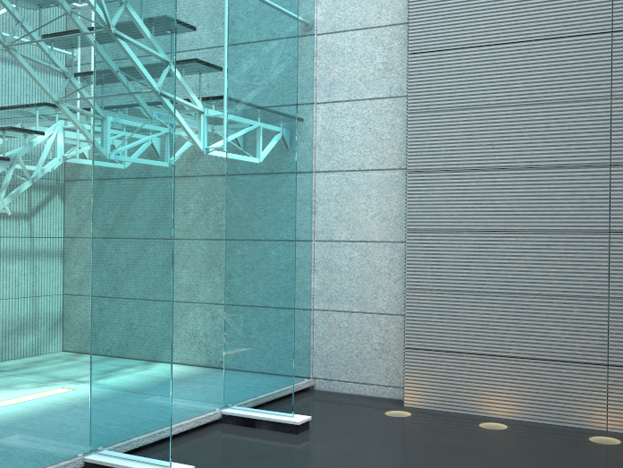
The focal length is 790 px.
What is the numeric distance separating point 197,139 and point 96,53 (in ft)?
2.43

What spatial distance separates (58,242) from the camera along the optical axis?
2814mm

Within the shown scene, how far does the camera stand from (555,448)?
345cm

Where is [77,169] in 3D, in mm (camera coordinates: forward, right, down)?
(2898, -870, -239)

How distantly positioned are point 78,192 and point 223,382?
134 cm

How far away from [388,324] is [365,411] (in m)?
0.56

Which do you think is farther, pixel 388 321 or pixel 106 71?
pixel 388 321

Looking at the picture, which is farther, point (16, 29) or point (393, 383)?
point (393, 383)

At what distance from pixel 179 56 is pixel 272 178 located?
70cm

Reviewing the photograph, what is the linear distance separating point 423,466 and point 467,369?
3.38 ft

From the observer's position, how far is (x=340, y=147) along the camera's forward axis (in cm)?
459

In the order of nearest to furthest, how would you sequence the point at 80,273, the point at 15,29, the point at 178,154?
the point at 15,29 → the point at 80,273 → the point at 178,154

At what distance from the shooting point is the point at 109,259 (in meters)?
2.93

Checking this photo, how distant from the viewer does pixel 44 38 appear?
9.00 feet

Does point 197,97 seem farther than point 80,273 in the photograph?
Yes

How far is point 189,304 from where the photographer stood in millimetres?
3553

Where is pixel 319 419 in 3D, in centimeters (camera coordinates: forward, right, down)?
(389, 4, 91)

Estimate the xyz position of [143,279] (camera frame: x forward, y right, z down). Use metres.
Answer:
(2.86, -0.61, 0.17)

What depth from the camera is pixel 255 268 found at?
374 cm

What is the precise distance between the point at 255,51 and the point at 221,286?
1130 mm

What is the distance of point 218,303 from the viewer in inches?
148

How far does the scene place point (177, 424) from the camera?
3.46 m

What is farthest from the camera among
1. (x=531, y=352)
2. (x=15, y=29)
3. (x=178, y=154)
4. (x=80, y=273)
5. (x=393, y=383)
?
(x=393, y=383)
